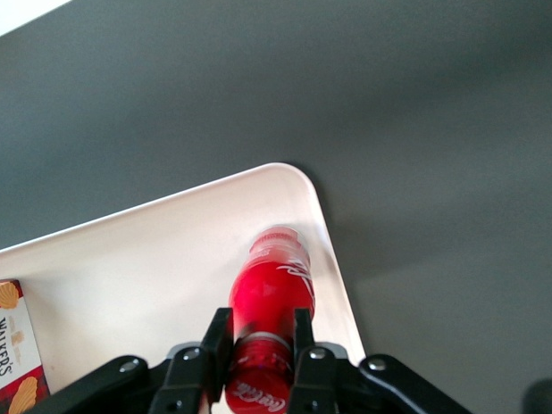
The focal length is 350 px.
Is the distance from the camera to the cream-white tray at pixel (125, 261) smaller than the distance from the camera to the coke bottle at pixel (271, 293)? Write 1 for yes and 0 for no. -> 0
Is the distance from the camera to point (208, 161) smaller than the distance from the camera to point (222, 346)? Write 1 for yes and 0 for no. -> 0
Where along the depth axis is point (127, 96), counting from the camera? Roughly is fine. -> 0.31 m.
In three-dimensional space, how far apart are the coke bottle at pixel (271, 293) and the cream-white tray at pixel (125, 261)? Roughly is fine. -> 0.21 m.
From this vantage point, how far off is point (338, 92)? Roughly is fine. -> 0.29 m.
What depth would a depth sensor at the camera report for point (335, 262)? Roughly is fine. -> 0.30 m.
